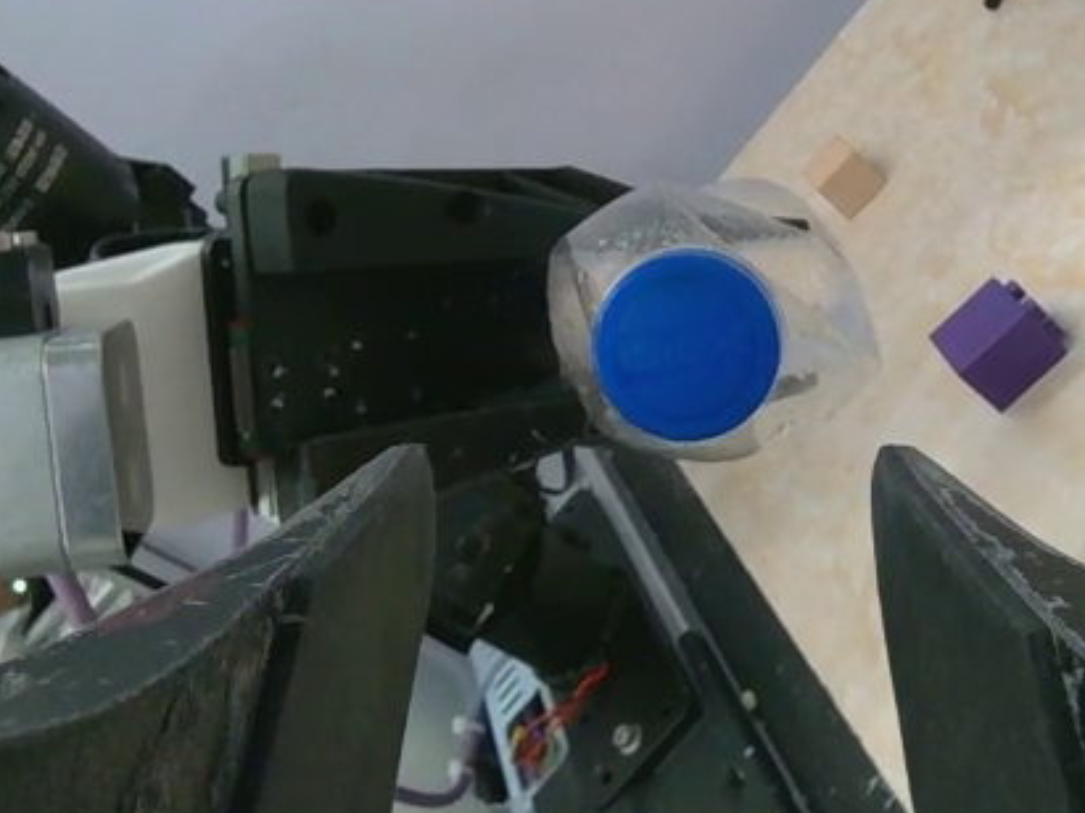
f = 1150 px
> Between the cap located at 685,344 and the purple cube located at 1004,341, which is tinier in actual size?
cap
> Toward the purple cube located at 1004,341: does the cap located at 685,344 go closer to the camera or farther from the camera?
farther
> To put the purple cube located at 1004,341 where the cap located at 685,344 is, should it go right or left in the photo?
left
